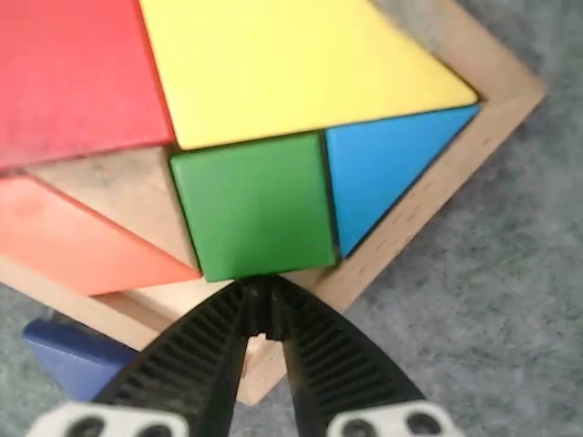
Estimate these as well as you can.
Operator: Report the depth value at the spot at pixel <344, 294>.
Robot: Approx. 4.7 inches.
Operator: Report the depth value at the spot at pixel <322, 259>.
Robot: Approx. 4.5 inches.
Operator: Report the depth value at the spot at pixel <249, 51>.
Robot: Approx. 3.7 inches.
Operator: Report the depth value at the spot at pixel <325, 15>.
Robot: Approx. 3.5 inches.
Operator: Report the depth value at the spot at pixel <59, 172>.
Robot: Approx. 4.1 inches.
